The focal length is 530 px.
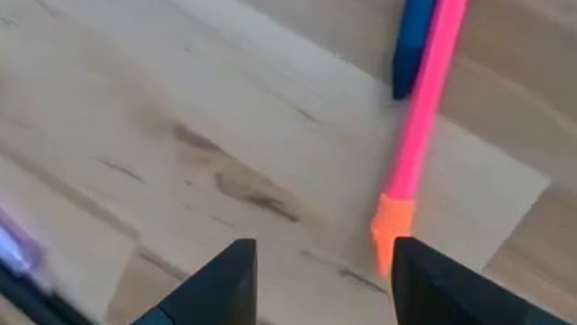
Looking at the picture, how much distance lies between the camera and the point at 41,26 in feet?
0.60

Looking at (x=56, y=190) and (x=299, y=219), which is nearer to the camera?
(x=299, y=219)

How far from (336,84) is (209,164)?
50mm

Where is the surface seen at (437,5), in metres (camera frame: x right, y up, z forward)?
(0.040, 0.042, 0.143)

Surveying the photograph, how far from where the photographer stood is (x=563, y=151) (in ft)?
0.48

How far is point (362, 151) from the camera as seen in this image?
16.1cm

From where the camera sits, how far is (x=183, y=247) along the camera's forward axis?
187 mm

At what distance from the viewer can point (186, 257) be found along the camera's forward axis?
0.19 m

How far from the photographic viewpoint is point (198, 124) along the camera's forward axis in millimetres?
175

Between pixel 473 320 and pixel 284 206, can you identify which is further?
pixel 284 206

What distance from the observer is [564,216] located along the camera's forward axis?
0.15m

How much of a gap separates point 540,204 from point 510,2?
0.185ft

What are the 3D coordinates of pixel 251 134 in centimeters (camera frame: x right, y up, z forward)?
(-1.2, 0.9, 17.0)

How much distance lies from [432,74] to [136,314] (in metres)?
0.14

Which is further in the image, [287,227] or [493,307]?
[287,227]

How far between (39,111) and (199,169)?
0.07 metres

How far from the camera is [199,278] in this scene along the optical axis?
8.5 centimetres

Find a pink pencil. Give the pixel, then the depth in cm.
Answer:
(442,54), 14.6 cm
